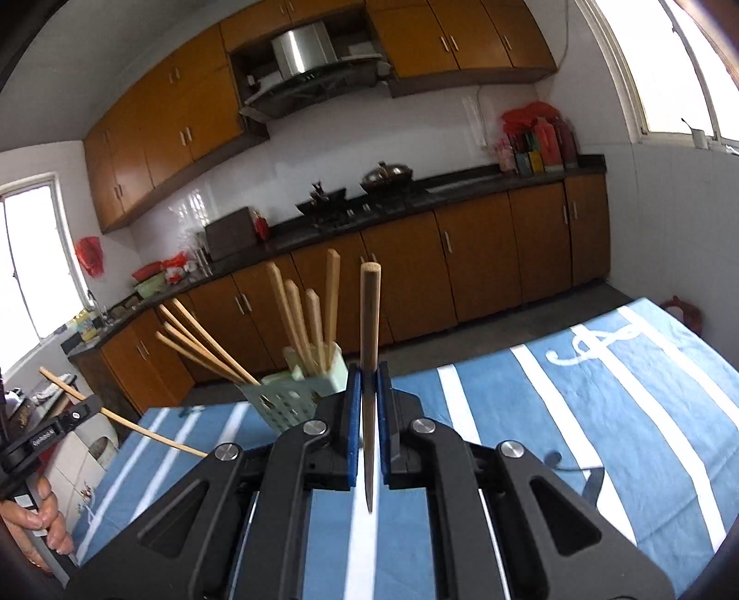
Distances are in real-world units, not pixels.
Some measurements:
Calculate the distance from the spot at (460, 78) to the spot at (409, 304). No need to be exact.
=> The direct distance between the spot at (460, 78) and the spot at (409, 304) works out to 1.5 metres.
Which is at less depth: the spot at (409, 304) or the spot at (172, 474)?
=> Out of the spot at (409, 304) and the spot at (172, 474), closest to the camera is the spot at (172, 474).
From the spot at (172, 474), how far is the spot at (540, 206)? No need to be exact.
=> The spot at (172, 474) and the spot at (540, 206) are 1.8 metres apart.
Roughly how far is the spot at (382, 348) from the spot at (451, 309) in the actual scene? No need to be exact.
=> The spot at (382, 348) and the spot at (451, 309) sit about 0.5 metres from each other.
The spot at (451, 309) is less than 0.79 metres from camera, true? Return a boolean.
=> false
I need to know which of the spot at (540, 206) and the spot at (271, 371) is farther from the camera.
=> Depth comparison of the spot at (540, 206) and the spot at (271, 371): the farther is the spot at (271, 371).
